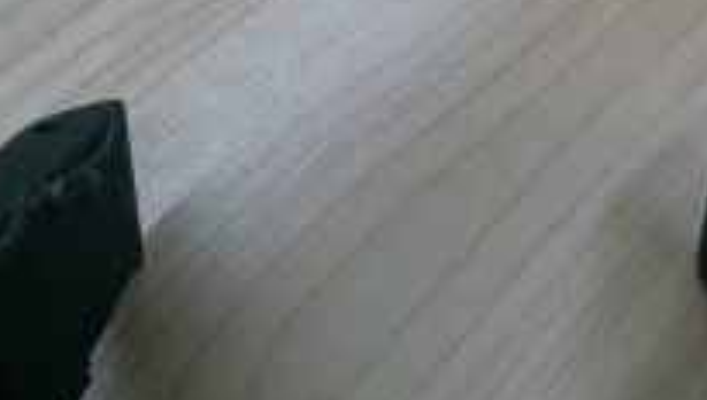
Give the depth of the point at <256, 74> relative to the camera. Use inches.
Depth: 4.4 in.
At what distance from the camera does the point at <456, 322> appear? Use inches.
I'd estimate 3.8 in.
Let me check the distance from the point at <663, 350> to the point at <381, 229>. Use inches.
Around 1.5 in, point to point.
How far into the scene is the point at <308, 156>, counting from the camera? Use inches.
About 4.2 in.
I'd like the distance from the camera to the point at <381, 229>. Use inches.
It's about 4.0 in away.
